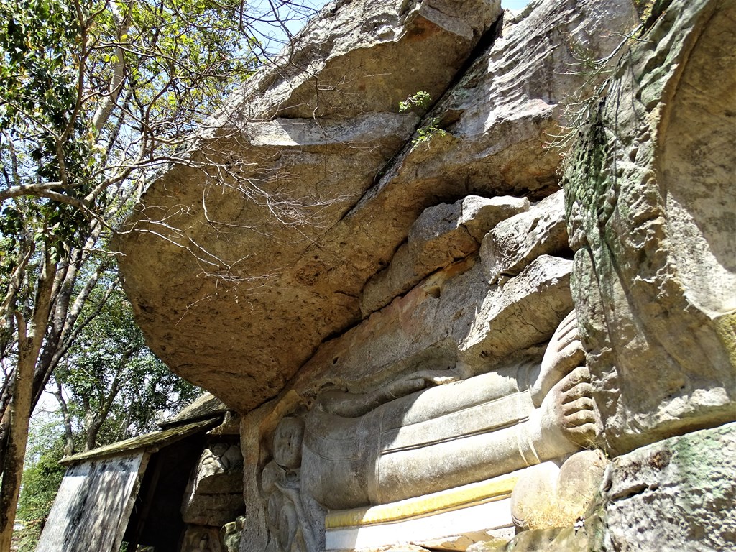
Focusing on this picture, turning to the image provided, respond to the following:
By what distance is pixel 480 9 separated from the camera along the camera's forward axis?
5.61 m

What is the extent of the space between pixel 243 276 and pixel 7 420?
248 centimetres

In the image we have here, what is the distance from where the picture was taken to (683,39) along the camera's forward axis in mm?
2416

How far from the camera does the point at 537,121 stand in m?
5.06

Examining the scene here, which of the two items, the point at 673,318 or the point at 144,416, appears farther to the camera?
the point at 144,416

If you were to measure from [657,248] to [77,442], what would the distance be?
46.8 ft

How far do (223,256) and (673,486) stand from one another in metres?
4.92

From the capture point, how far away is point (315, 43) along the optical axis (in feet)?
18.6

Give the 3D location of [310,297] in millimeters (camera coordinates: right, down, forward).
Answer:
(-620, 230, 6676)

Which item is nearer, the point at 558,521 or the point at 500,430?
the point at 558,521

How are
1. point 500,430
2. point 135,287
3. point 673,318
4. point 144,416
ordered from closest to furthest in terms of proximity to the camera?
point 673,318
point 500,430
point 135,287
point 144,416

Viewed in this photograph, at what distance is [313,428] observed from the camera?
6188 mm

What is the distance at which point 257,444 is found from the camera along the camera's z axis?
728 centimetres

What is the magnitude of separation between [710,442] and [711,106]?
135 centimetres

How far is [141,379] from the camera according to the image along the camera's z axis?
12.5 m

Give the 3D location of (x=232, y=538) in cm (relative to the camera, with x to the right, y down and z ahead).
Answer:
(-166, 321, 753)

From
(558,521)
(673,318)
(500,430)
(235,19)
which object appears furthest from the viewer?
(235,19)

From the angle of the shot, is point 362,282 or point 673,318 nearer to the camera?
point 673,318

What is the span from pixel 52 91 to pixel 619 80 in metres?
4.63

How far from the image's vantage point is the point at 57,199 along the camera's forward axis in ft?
14.6

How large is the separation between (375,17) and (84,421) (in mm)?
11691

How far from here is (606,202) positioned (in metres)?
2.59

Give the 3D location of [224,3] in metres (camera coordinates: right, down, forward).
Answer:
(-1.52, -2.89, 6.52)
